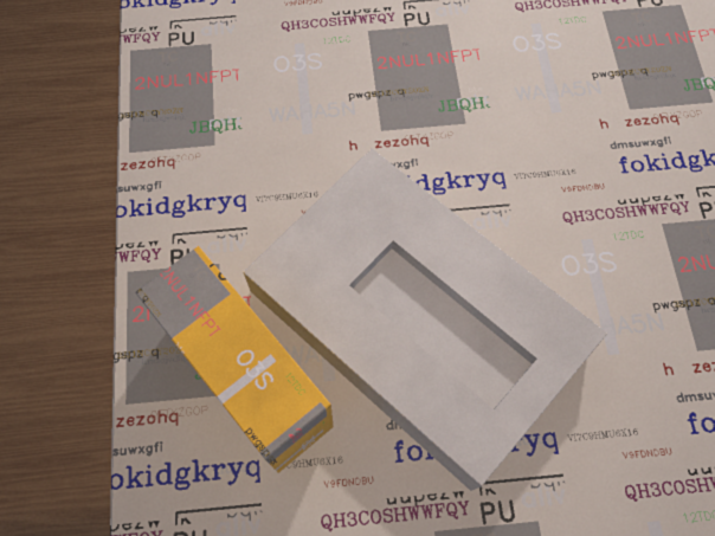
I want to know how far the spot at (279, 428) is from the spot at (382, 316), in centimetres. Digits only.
11
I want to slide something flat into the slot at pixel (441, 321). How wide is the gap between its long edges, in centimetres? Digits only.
5
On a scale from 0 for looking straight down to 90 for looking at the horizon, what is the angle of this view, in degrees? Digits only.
22
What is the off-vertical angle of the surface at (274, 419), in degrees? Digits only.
90
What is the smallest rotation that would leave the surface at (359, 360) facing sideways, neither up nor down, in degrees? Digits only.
90
